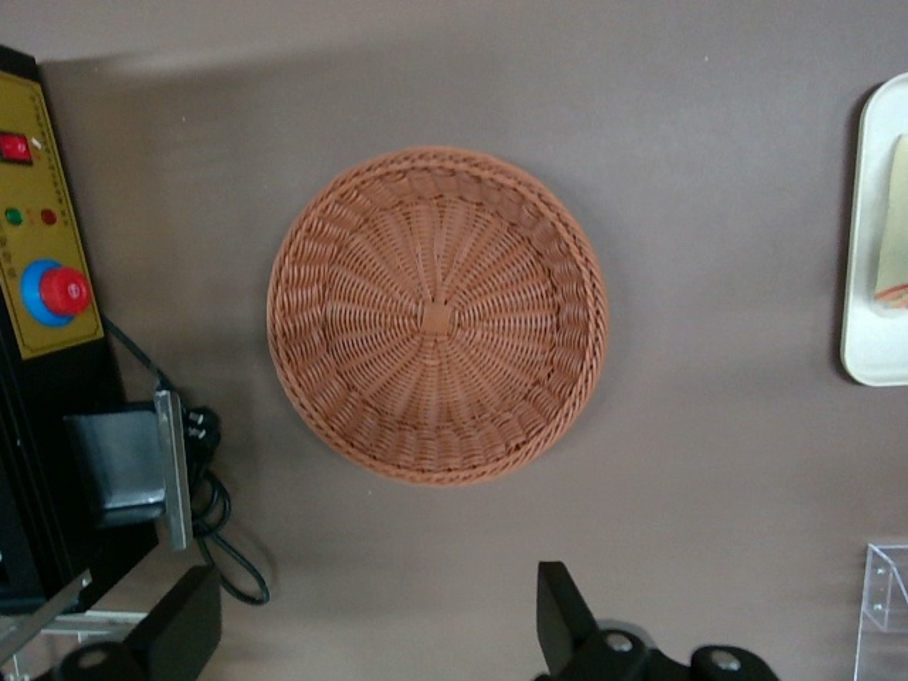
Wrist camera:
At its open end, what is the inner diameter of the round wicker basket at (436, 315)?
27.1 cm
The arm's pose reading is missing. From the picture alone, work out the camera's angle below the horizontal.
77 deg
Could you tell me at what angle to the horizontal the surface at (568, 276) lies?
58 deg
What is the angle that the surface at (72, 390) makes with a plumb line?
4 deg
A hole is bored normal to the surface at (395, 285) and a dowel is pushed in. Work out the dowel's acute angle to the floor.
87 deg
